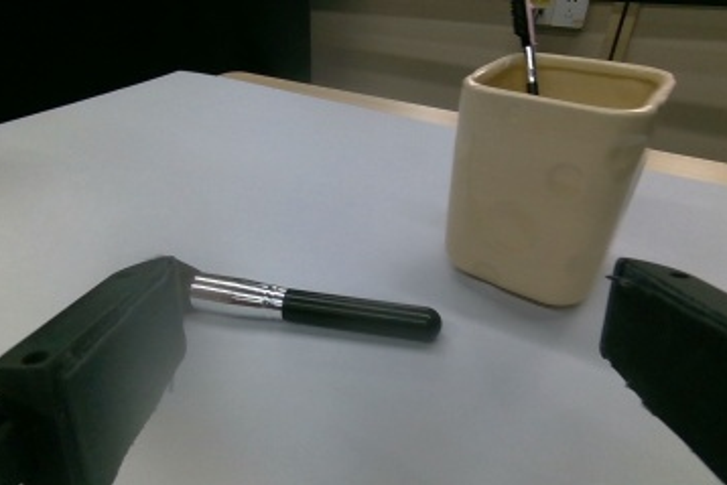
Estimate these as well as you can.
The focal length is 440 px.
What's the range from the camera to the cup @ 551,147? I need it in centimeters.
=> Maybe 18.6 centimeters.
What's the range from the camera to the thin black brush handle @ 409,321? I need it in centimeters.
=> Maybe 21.4 centimeters.
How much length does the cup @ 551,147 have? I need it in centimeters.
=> Approximately 12.8 centimeters.
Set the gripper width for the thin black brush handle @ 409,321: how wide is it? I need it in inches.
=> 0.7 inches
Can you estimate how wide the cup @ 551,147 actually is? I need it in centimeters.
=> Around 8.1 centimeters, I'd say.
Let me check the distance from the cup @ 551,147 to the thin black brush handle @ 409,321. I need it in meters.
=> Approximately 0.101 meters.
